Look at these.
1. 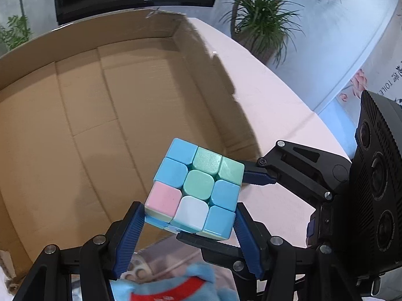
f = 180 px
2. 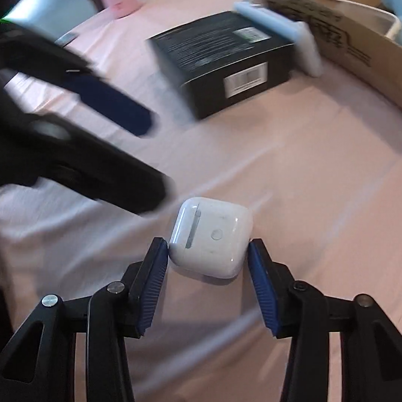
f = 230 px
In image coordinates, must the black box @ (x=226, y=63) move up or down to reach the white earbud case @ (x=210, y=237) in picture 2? Down
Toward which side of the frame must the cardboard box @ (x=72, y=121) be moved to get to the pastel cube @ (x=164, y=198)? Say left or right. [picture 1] Right
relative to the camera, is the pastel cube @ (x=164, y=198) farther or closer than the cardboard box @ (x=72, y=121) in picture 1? Closer
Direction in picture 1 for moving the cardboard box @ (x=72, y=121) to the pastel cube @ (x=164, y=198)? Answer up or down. Down
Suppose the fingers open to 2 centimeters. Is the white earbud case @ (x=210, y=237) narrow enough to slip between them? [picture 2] No
